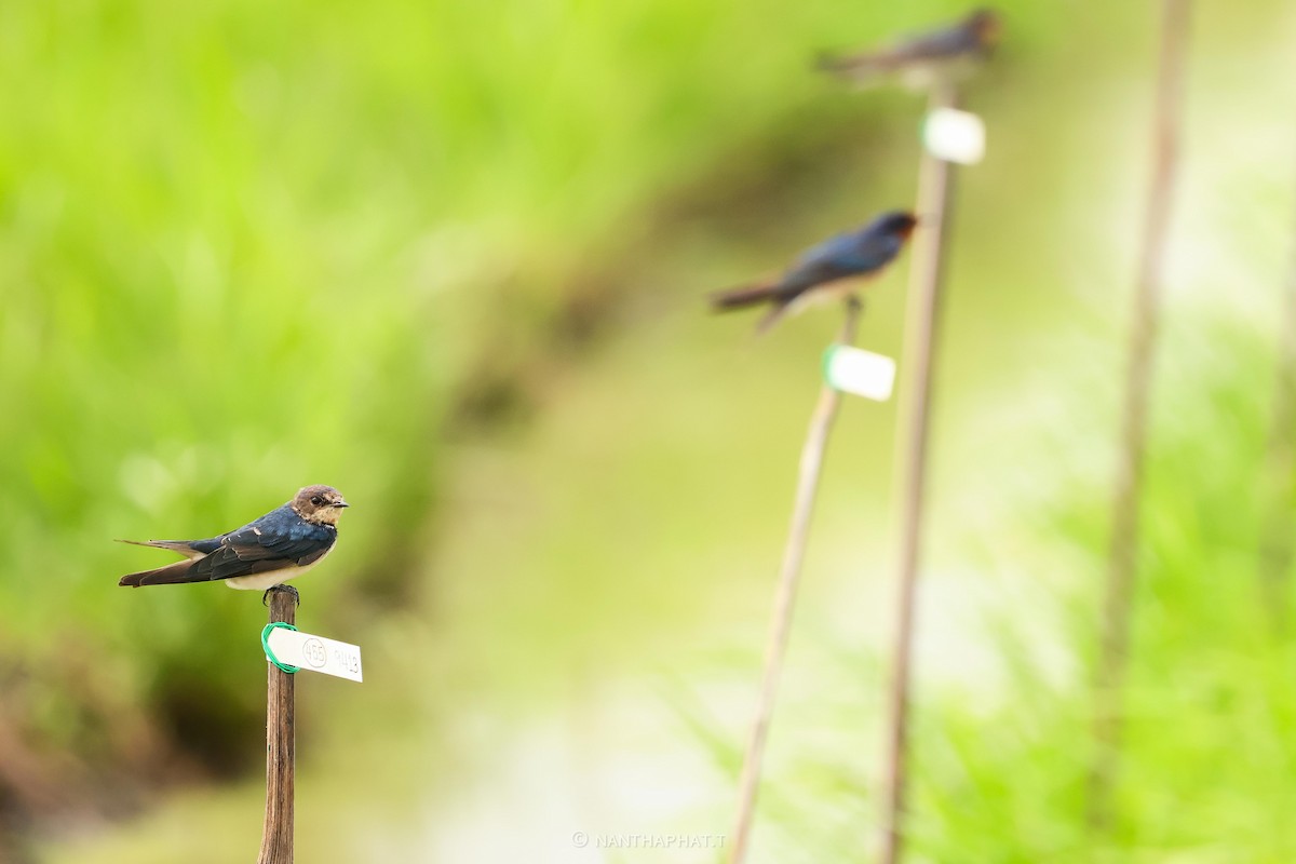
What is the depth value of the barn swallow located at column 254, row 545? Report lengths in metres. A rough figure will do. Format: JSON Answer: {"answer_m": 1.3}
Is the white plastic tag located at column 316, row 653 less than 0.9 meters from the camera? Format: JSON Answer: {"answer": false}
